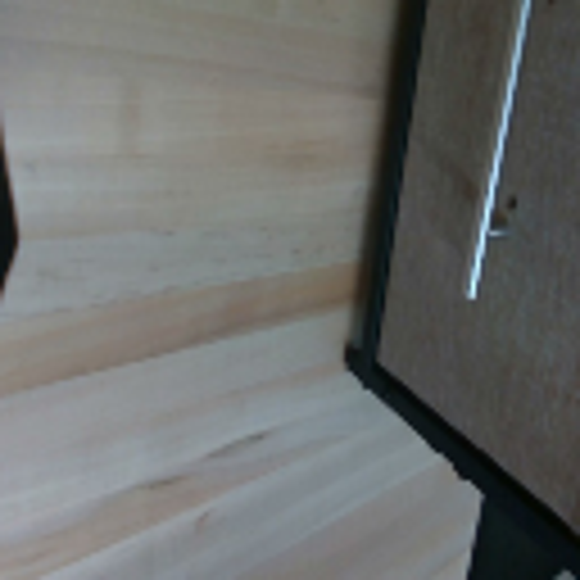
Input: Please identify which of point (156, 333) and point (2, 355) is nearest the camera.
Output: point (2, 355)
Input: Point to a silver bar handle.
Output: (500, 138)
Input: how far away is point (33, 378) from the camera in this shot
Answer in inches. Round it. Don't use digits.
Output: fourteen inches
